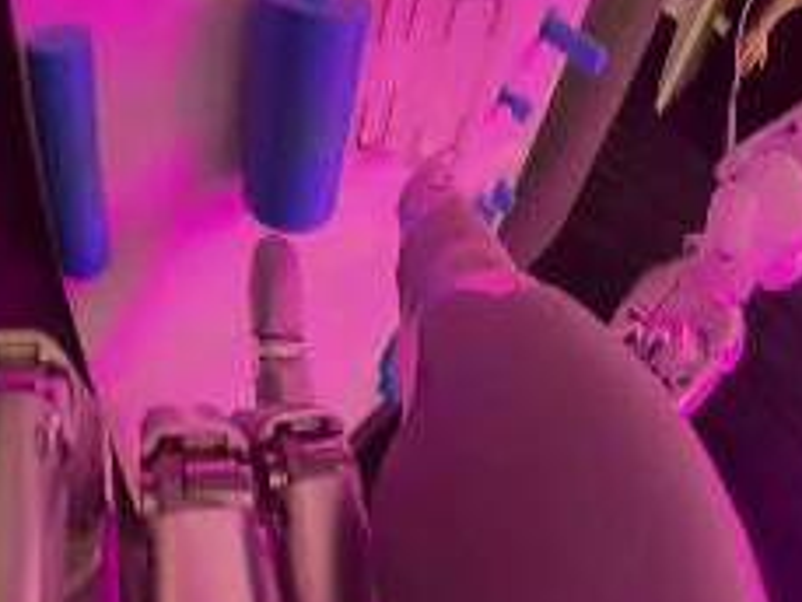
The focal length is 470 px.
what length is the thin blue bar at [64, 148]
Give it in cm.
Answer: 5.2cm
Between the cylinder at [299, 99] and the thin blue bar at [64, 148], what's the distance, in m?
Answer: 0.060m
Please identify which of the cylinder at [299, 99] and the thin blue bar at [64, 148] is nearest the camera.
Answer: the thin blue bar
